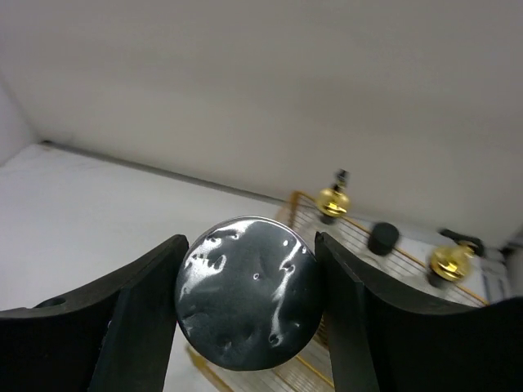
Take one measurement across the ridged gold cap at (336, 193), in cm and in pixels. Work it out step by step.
True size ≈ 2.8 cm
Edge pixels: (329, 187), (348, 205)
Size in the image = √((348 − 329)² + (205 − 187)²) = 26 px
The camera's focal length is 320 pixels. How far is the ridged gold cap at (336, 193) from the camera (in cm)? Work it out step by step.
Distance from the camera = focal length × true size ÷ size in the image = 320 × 2.8 ÷ 26 = 34.5 cm
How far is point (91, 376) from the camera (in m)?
0.068
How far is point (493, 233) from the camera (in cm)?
66.1
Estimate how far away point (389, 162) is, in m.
0.603
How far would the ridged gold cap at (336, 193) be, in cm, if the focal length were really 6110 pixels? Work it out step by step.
Distance from the camera = focal length × true size ÷ size in the image = 6110 × 2.8 ÷ 26 = 658.0 cm
